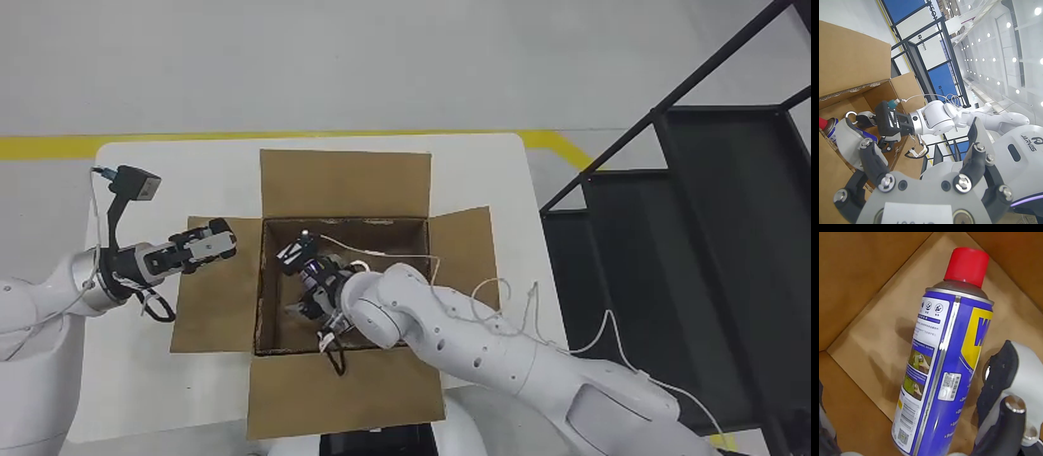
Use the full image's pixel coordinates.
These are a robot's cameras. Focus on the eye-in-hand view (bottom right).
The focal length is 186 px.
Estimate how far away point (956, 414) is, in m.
0.168
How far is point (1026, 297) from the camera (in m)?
0.186
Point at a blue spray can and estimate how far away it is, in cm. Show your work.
Location: (941, 365)
Edges: (912, 346), (977, 363)
Span in the image = √((977 − 912)² + (363 − 346)²) = 67 px
True span ≈ 5.8 cm
Distance = focal length × true span ÷ span in the image = 186 × 5.8 ÷ 67 = 16.1 cm
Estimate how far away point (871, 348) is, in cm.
22.8
